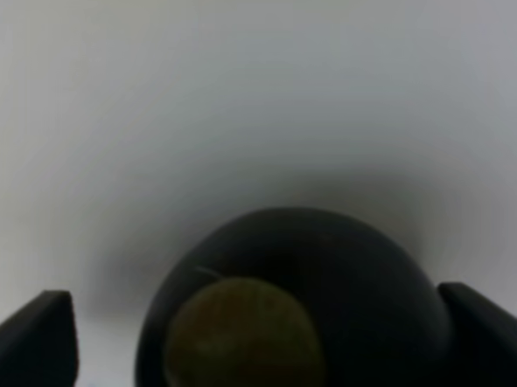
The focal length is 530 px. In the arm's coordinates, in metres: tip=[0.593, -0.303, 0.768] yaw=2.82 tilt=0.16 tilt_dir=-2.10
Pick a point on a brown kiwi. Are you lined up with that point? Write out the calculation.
Brown kiwi: pixel (263, 342)
Where the gripper would land: (250, 311)
Offset right in the picture: about 0.000 m
Offset up in the picture: about 0.006 m, ignoring height (the point only appears below the landing spot because of the viewpoint)
Picture right, in the arm's axes = (cos(yaw), sin(yaw)) = (cos(2.82), sin(2.82)) = (-0.949, 0.316)
Picture up, in the arm's axes = (-sin(yaw), cos(yaw)) = (-0.316, -0.949)
Move = offset right * picture right + offset up * picture up = 0.000 * (-0.949, 0.316) + 0.006 * (-0.316, -0.949) = (-0.002, -0.006) m
New position = tip + move = (0.593, -0.303) + (-0.002, -0.006) = (0.591, -0.309) m
Length of the move = sqrt((-0.002)^2 + (-0.006)^2) = 0.006 m
Lined up (within 0.02 m)? 0.006 < 0.02, so yes
